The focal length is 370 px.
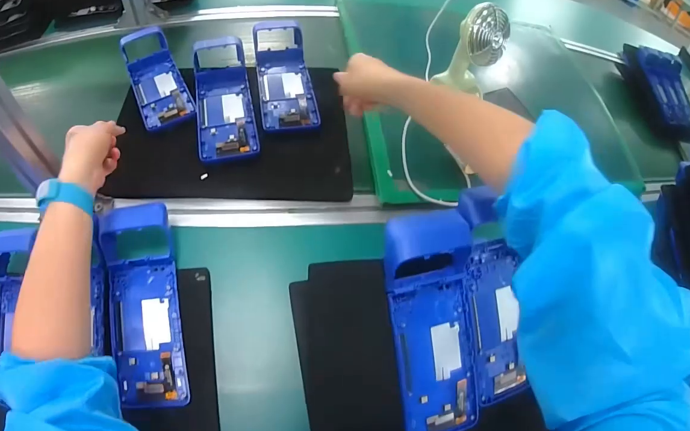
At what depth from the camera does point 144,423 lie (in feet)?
0.97

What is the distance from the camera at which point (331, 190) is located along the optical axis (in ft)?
1.55

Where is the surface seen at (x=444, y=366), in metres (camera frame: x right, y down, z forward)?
(0.102, 0.147, 0.336)

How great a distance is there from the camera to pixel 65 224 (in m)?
0.25

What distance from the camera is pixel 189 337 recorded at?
0.35 m

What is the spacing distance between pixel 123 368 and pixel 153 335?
5.1 cm

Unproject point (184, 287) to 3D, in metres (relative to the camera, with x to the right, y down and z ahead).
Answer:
(-0.172, 0.082, 0.371)

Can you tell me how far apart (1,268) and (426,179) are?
581 millimetres

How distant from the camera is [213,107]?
0.50 metres

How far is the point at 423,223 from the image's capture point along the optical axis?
0.33 metres

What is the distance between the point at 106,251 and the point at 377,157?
1.191ft

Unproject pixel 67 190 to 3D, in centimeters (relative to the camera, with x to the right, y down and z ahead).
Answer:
(-24.3, -1.7, 26.1)

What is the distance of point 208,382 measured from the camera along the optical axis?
0.33 metres

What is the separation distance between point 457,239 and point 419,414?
0.17m

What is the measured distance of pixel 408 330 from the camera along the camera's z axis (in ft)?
1.10

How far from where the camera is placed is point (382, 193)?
470 millimetres
